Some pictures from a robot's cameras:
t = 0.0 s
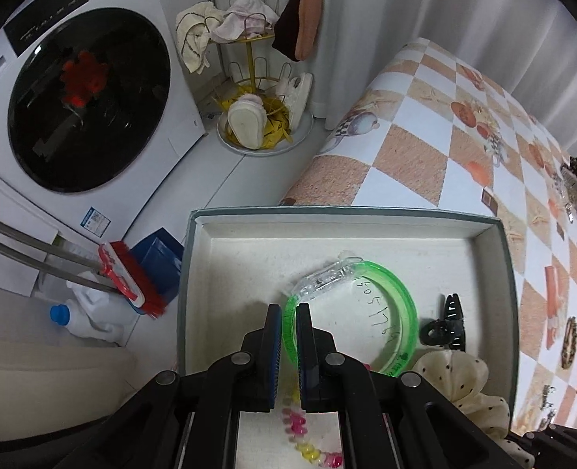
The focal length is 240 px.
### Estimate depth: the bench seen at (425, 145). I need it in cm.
About 19.4 cm from the camera.

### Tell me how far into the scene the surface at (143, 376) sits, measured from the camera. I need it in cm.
Approximately 59.5 cm.

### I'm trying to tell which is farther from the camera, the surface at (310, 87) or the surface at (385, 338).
The surface at (310, 87) lies farther out.

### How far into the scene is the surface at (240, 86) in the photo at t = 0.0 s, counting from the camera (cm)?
About 91.5 cm from the camera.

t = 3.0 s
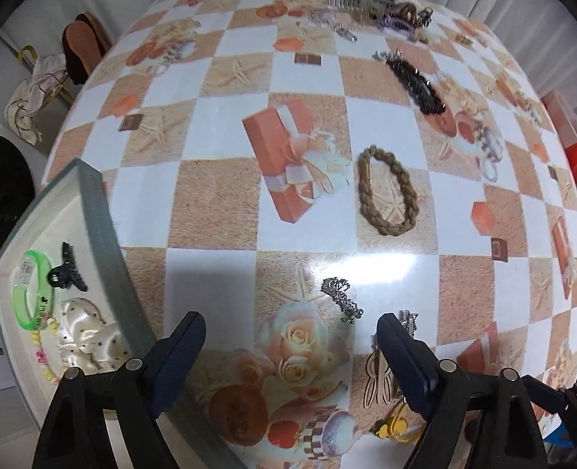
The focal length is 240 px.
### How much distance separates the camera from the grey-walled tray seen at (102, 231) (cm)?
Looks like 13.6 cm.

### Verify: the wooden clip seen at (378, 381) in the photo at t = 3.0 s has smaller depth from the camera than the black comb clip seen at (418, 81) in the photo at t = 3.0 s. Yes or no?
yes

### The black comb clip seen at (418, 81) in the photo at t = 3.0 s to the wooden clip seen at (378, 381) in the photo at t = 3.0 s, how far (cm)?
26.0 cm

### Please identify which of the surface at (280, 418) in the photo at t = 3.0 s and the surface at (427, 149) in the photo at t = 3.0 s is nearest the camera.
The surface at (280, 418) in the photo at t = 3.0 s, I think.

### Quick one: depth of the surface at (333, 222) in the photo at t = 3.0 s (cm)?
I'd estimate 15.6 cm.

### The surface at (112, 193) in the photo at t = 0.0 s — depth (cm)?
Around 59.2 cm.

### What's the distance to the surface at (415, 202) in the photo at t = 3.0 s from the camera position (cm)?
Looks like 15.7 cm.

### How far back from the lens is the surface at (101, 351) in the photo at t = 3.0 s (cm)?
The camera is 10.4 cm from the surface at (101, 351) in the photo at t = 3.0 s.

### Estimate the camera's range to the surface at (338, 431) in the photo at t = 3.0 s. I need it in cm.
Roughly 12.5 cm.

